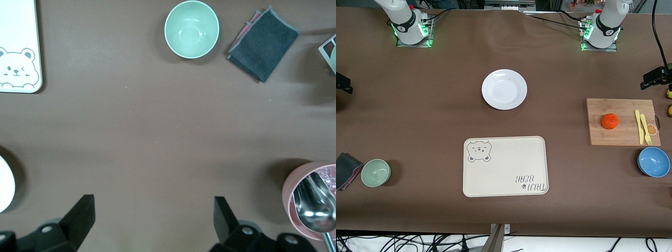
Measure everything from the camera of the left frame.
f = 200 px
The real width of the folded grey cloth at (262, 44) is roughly 12.0cm.
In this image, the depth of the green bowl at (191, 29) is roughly 48.7cm.
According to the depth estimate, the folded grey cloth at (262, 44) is 48.3cm from the camera.
